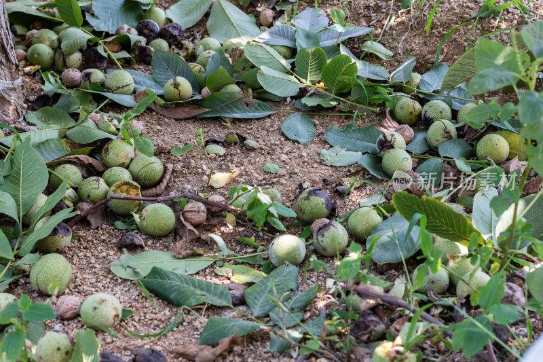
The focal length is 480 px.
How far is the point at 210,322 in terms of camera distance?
149 cm

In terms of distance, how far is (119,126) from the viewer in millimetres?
2414

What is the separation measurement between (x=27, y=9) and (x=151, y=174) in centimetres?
174

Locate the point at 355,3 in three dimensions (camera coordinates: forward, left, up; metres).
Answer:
(3.28, -0.58, 1.22)

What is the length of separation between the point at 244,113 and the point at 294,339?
1509 millimetres

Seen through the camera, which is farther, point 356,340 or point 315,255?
point 315,255

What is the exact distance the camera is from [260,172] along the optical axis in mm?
2311

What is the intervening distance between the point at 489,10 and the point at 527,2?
1.19 ft

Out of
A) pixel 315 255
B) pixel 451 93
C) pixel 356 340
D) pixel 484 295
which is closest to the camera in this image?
pixel 484 295

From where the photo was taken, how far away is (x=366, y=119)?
104 inches

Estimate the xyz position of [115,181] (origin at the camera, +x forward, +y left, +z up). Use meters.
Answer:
(2.14, 0.70, 0.00)

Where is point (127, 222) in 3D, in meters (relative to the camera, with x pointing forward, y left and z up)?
(2.11, 0.63, -0.18)

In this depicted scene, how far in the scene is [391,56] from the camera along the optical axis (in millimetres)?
2898

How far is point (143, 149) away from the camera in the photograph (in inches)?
82.4

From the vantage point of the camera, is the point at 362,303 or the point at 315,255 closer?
the point at 362,303

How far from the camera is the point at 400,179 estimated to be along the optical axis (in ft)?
6.98

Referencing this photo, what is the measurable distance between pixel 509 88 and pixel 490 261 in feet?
3.36

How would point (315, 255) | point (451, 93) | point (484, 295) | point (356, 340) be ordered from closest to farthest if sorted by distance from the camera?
1. point (484, 295)
2. point (356, 340)
3. point (315, 255)
4. point (451, 93)

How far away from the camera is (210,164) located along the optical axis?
2.28 metres

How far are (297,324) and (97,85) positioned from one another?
184 cm

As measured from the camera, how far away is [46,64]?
9.49 ft

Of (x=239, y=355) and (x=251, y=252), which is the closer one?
(x=239, y=355)

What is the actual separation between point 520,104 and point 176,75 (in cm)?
208
